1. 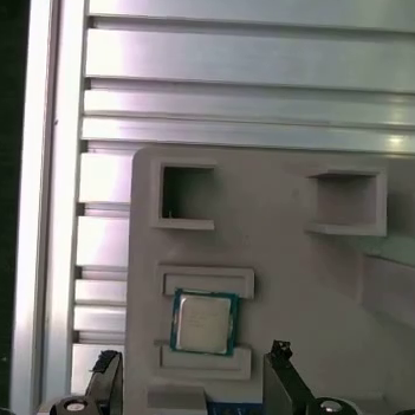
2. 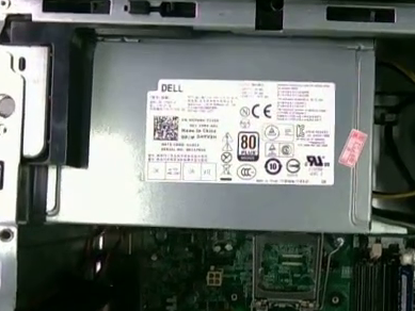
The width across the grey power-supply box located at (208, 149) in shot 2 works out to 0.08 m.
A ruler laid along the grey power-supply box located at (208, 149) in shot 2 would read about 0.12 m.
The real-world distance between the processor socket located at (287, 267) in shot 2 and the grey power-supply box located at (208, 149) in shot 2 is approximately 0.16 m.
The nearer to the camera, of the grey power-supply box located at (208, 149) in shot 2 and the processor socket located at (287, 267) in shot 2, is the grey power-supply box.
